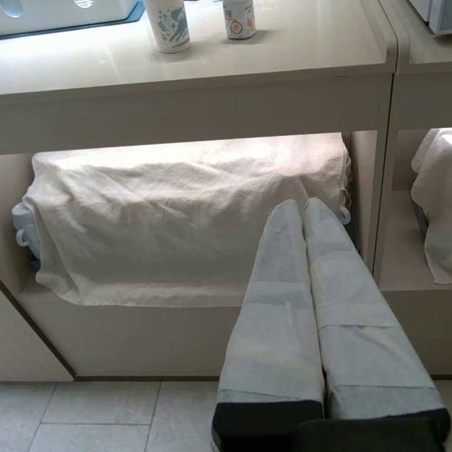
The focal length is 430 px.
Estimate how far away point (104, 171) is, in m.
0.984
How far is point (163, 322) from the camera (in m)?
1.034
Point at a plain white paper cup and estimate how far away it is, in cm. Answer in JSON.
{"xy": [171, 39], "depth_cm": 66.9}
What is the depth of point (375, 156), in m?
0.694
